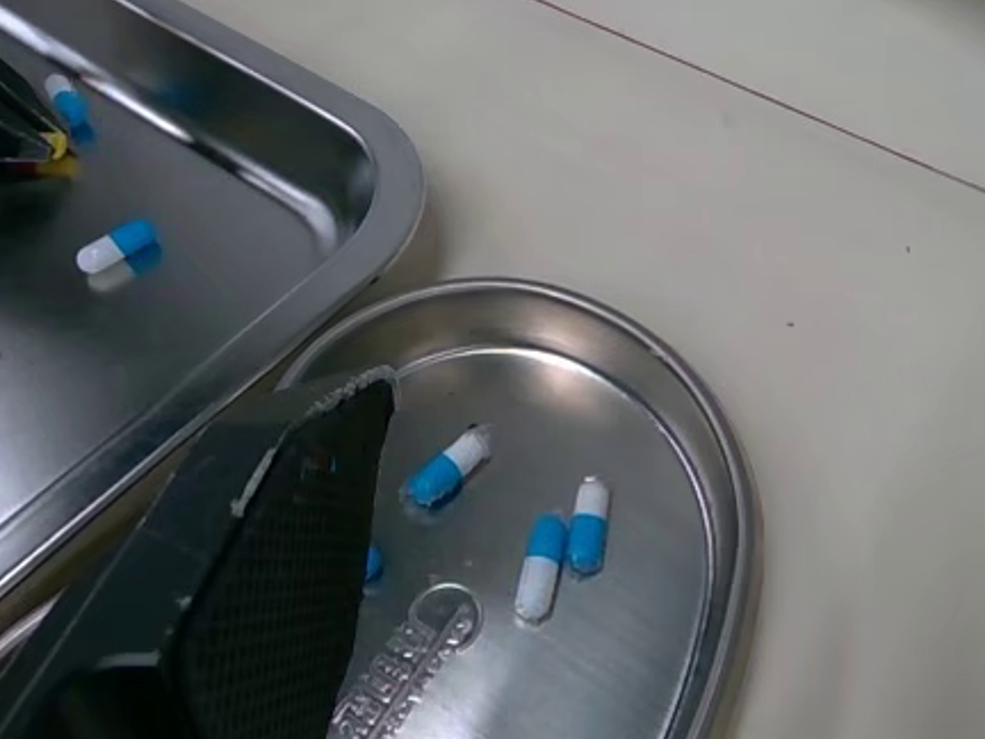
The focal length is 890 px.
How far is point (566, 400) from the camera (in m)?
0.206
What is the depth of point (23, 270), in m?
0.232
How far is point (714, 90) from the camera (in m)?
0.291
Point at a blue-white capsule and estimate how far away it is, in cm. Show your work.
Location: (550, 532)
Endpoints: (529, 621), (553, 515)
Apparent span = √((553 - 529)² + (621 - 515)²) = 109 px
True span ≈ 2.3 cm
Depth = focal length · true span / apparent span = 890 · 2.3 / 109 = 18.8 cm
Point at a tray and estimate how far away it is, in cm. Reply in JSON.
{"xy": [281, 190], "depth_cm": 25.4}
